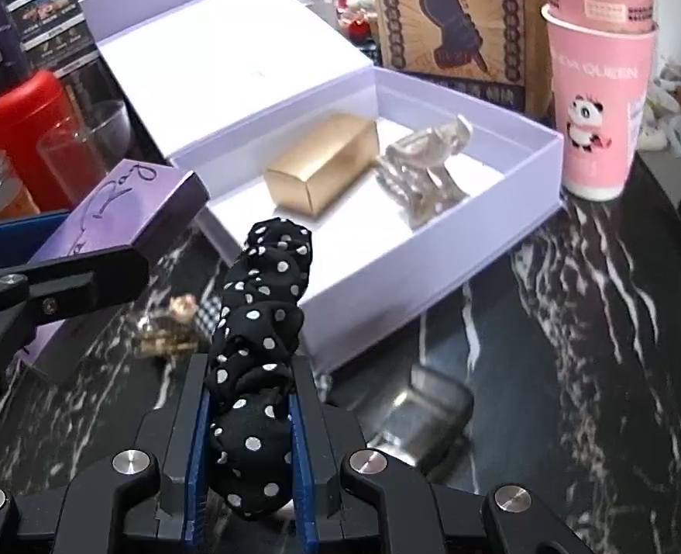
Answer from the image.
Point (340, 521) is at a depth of 0.070 metres.
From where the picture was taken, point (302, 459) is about 0.083 metres away.
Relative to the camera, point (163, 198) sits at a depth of 0.155 metres.
